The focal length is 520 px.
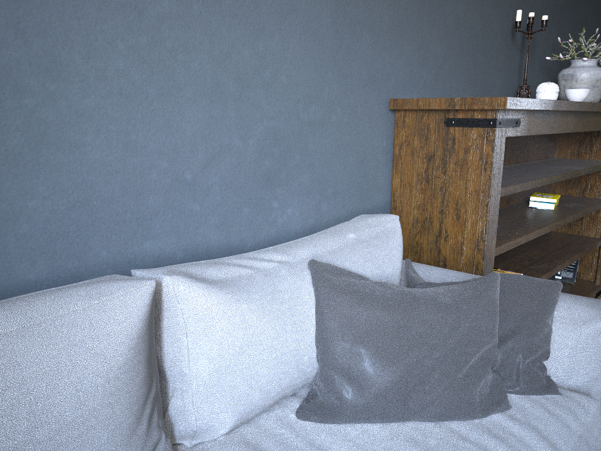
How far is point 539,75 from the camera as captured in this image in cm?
305

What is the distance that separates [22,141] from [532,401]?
4.35 ft

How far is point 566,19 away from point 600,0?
685 mm

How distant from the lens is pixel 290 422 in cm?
120

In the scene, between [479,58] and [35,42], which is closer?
[35,42]

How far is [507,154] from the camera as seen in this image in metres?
2.80

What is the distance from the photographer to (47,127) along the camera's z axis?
111cm

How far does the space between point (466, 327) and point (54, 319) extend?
0.87 meters

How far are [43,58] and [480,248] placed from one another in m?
1.47

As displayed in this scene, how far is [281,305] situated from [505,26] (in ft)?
7.14

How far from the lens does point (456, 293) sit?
1.32 metres

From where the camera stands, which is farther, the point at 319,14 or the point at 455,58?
the point at 455,58

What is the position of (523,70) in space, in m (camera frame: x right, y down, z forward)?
(1.23, -0.90, 2.88)

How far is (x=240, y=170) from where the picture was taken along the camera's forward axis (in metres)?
1.52

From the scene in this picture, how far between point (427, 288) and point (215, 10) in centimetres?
93

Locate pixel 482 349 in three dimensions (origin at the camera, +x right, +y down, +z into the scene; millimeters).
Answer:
(422, 267, 1205)

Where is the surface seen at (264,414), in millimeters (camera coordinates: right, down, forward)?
(-86, 427, 1233)

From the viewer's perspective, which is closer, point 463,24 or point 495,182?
point 495,182

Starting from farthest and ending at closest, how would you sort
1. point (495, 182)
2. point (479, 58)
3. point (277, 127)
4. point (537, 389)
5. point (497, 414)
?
point (479, 58) → point (495, 182) → point (277, 127) → point (537, 389) → point (497, 414)

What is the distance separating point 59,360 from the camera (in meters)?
0.85

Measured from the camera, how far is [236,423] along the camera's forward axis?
44.8 inches

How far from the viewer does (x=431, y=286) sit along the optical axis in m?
1.46

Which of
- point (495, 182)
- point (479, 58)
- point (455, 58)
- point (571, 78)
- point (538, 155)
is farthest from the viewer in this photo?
point (538, 155)
